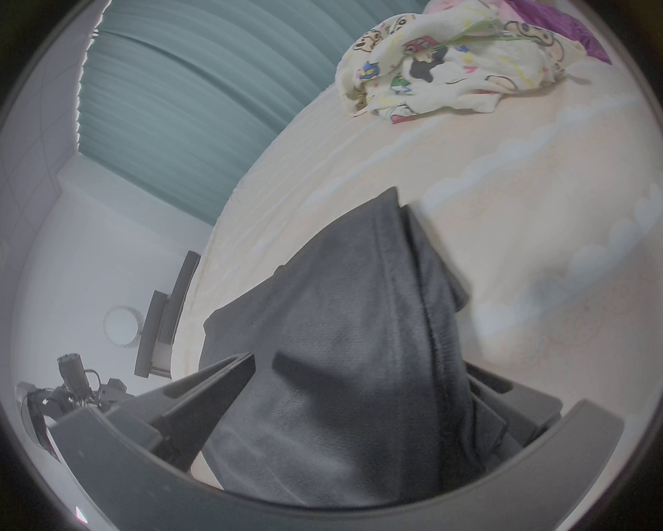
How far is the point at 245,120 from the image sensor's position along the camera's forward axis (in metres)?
1.124

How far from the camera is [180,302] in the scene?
1.727 m

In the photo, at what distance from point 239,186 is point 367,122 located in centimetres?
111.6

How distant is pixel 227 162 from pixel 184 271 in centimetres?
140.9

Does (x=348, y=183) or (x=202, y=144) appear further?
(x=202, y=144)

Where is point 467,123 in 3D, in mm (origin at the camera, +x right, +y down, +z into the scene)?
(100, -105, 89)

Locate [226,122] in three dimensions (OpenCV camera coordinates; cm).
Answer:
(-87.9, -120.4, 111.1)

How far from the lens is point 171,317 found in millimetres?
1602

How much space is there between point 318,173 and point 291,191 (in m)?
0.061

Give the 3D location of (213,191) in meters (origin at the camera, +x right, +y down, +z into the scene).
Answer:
(-1.364, -0.871, 1.748)

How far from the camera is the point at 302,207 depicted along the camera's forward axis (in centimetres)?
20.5

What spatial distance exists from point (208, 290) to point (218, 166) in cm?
172.1

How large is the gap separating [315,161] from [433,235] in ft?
0.744

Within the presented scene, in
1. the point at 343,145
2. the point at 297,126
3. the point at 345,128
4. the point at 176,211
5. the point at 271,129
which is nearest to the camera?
the point at 343,145

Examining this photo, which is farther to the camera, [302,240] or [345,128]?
[345,128]

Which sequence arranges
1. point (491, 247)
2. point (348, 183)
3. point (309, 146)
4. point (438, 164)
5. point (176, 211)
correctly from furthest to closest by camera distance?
1. point (176, 211)
2. point (309, 146)
3. point (348, 183)
4. point (438, 164)
5. point (491, 247)

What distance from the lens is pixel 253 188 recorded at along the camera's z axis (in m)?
0.560

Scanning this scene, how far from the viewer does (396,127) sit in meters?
0.144

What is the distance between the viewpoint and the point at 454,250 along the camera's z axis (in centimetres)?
7.6

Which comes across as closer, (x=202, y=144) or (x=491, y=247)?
(x=491, y=247)

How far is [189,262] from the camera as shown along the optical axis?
1.931 metres

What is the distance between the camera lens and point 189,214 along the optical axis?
6.559 feet

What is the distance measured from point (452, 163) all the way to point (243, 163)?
1931 millimetres
